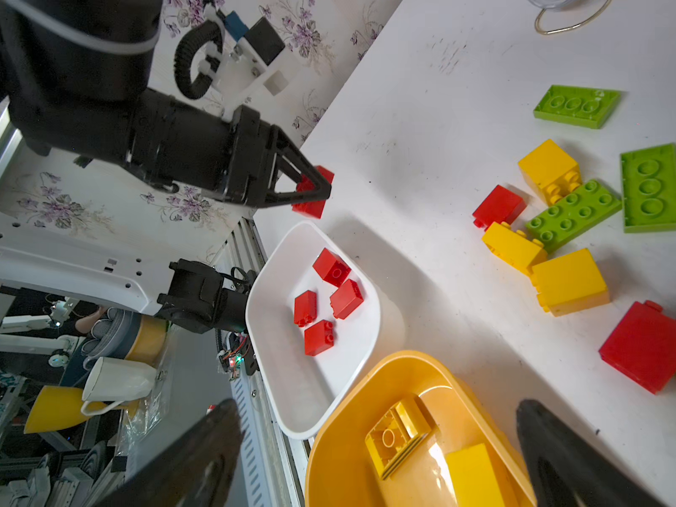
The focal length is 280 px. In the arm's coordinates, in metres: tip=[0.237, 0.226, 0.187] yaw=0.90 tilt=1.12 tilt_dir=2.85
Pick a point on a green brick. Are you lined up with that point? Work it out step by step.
Green brick: pixel (651, 187)
Spot straight below the gripper: (489, 419)
Offset right in the image ~ 0.133 m
Offset up in the image ~ 0.141 m
Image right, in the arm's axes = (cos(yaw), sin(yaw)) = (cos(0.90), sin(0.90)) = (0.622, 0.783)
Image up, in the arm's axes = (-sin(yaw), cos(yaw)) = (-0.783, 0.622)
Move = offset right * image right + offset up * image up = 0.133 * (0.622, 0.783) + 0.141 * (-0.783, 0.622) = (-0.028, 0.192) m
New position = tip + move = (0.237, 0.226) + (-0.028, 0.192) = (0.209, 0.418) m
Distance to move = sqrt((-0.028)**2 + 0.192**2) = 0.194 m
Lined up (within 0.02 m)? 0.194 >= 0.02, so no
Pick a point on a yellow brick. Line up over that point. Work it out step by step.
Yellow brick: pixel (549, 170)
Spot straight below the gripper: (489, 419)
Offset right in the image ~ 0.077 m
Offset up in the image ~ 0.175 m
Image right, in the arm's axes = (cos(yaw), sin(yaw)) = (cos(0.90), sin(0.90)) = (0.622, 0.783)
Image up, in the arm's axes = (-sin(yaw), cos(yaw)) = (-0.783, 0.622)
Move = offset right * image right + offset up * image up = 0.077 * (0.622, 0.783) + 0.175 * (-0.783, 0.622) = (-0.089, 0.169) m
New position = tip + move = (0.237, 0.226) + (-0.089, 0.169) = (0.148, 0.395) m
Distance to move = sqrt((-0.089)**2 + 0.169**2) = 0.191 m
Lined up before moving (within 0.02 m)? 0.191 >= 0.02, so no
